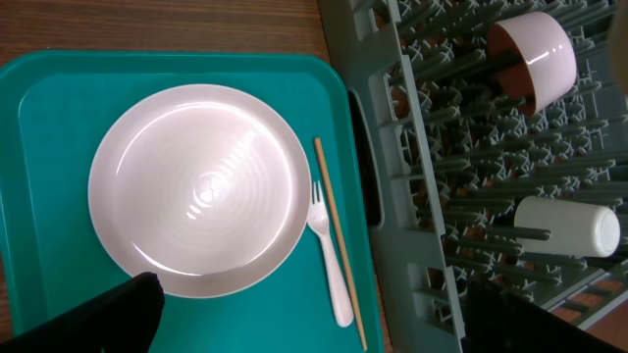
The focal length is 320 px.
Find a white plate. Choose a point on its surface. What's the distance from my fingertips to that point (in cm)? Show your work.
Where the fingertips would meet: pixel (311, 290), depth ≈ 9.5 cm
White plate: pixel (201, 182), depth ≈ 29.0 cm
Forward = object depth − fingertip depth = 29.0 − 9.5 = 19.5 cm
Right of the fingertips ≈ -10.2 cm
Down from the fingertips ≈ -2.9 cm
Distance = √(forward² + right² + down²) = √(19.5² + (-10.2)² + (-2.9)²) = 22.2 cm
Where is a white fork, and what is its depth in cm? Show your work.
Location: (317, 214)
Opposite edges: (312, 196), (345, 326)
Size in the image = √((345 − 312)² + (326 − 196)²) = 134 px
True size ≈ 14.3 cm
Depth = focal length × true size / size in the image = 320 × 14.3 / 134 = 34.1 cm
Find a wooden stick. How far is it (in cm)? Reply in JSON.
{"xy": [317, 140], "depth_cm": 33.8}
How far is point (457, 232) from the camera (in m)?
0.389
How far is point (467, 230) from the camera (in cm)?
40.6
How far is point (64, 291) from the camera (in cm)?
24.9
